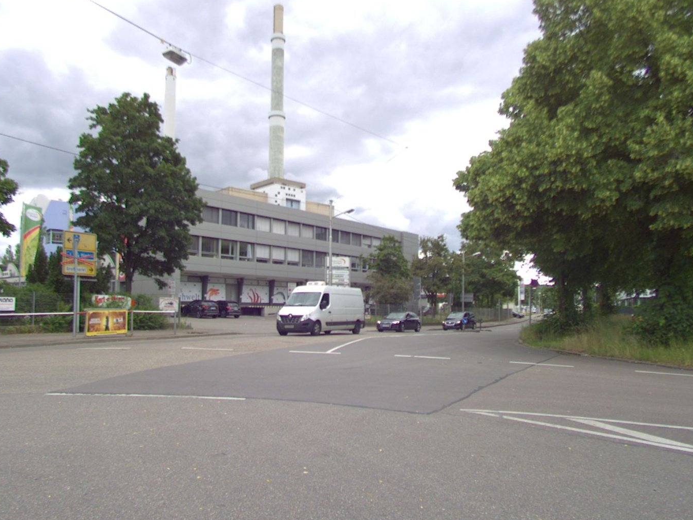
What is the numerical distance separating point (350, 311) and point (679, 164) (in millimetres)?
15701

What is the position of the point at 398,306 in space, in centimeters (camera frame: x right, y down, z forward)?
(479, 434, 4914)

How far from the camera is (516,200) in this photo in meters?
16.7

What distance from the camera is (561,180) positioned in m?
15.9

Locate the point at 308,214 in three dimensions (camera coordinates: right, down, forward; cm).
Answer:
(-488, -543, 6307)

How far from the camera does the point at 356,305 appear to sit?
89.0ft

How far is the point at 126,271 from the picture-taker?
91.3ft

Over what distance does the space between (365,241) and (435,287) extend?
18.2m

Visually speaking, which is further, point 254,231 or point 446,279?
point 446,279

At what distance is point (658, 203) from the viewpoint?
1531cm

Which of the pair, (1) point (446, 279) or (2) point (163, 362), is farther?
(1) point (446, 279)

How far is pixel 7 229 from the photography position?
61.4 feet

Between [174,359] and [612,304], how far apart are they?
52477 millimetres

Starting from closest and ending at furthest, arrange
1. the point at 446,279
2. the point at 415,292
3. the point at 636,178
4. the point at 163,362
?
the point at 163,362
the point at 636,178
the point at 415,292
the point at 446,279

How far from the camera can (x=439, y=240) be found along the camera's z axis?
2351 inches

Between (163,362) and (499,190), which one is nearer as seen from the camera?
(163,362)

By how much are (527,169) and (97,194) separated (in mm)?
20808

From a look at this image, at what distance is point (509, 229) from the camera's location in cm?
1931

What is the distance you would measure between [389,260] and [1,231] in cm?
3733

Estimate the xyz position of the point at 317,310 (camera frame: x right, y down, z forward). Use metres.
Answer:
(-1.38, 2.29, 23.59)

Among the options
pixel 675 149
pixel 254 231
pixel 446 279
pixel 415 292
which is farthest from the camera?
pixel 446 279

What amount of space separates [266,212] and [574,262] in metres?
37.3

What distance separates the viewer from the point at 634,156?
15.1 metres
